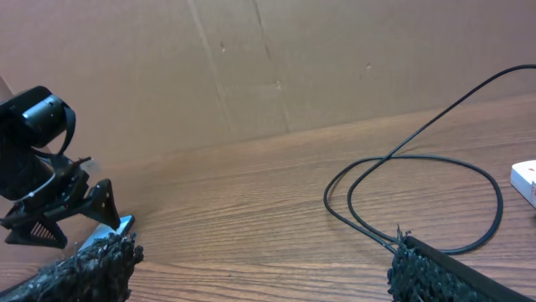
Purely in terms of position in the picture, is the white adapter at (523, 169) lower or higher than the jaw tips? higher
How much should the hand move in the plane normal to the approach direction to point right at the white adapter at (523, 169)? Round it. 0.28 metres right, then 0.07 metres down
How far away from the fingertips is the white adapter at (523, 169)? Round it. 0.35 metres
